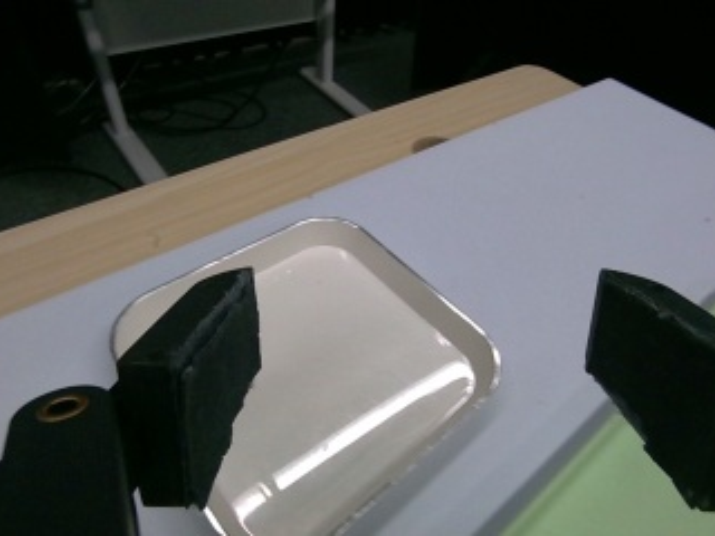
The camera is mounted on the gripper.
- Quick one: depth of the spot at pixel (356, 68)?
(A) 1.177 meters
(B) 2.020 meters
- B
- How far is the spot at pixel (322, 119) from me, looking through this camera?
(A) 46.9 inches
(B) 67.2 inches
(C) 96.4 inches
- B
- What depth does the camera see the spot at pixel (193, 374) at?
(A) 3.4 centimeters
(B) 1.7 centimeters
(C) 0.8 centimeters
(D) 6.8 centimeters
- D
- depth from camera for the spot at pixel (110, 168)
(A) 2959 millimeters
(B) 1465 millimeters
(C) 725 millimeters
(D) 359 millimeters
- B
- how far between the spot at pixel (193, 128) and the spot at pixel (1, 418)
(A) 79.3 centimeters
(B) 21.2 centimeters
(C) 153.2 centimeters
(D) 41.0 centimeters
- C
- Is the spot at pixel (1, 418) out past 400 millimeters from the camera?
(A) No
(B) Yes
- A
